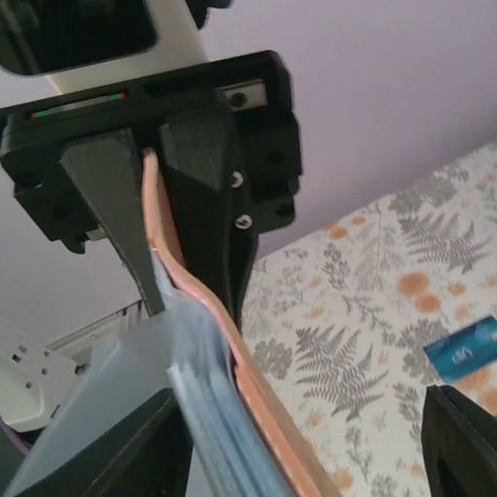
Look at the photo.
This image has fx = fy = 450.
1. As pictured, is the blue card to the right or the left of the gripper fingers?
right
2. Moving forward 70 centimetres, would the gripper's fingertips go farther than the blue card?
Yes.
